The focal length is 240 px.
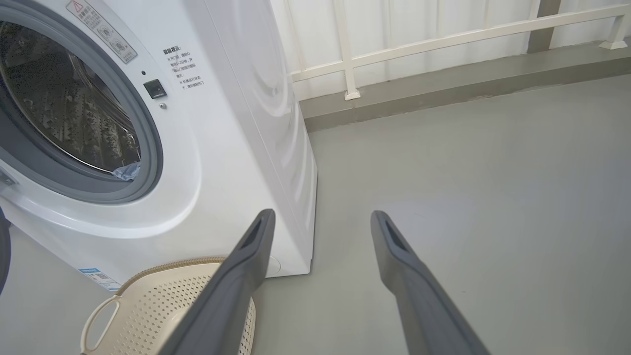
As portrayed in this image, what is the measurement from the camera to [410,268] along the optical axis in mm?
76

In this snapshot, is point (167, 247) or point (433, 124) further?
point (433, 124)

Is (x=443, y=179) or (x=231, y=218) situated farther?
(x=443, y=179)

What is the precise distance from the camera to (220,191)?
385 millimetres

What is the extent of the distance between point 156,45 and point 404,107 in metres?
0.95

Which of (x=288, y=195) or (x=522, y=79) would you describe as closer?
(x=288, y=195)

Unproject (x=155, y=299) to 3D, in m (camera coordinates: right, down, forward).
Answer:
(-0.349, 0.265, 0.522)

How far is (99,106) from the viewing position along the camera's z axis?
0.55 metres

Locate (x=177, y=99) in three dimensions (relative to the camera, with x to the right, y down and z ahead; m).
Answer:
(-0.173, -0.099, 0.305)

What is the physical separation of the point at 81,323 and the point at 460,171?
1099 mm

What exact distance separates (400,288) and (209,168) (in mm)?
339

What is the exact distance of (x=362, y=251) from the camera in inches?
22.25

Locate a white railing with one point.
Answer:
(419, 44)

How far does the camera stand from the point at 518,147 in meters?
0.70

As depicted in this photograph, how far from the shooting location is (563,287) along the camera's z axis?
40.0 cm

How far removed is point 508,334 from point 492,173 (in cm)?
41.8

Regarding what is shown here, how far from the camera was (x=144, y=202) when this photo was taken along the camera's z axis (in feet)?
1.43

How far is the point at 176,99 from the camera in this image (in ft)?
1.01
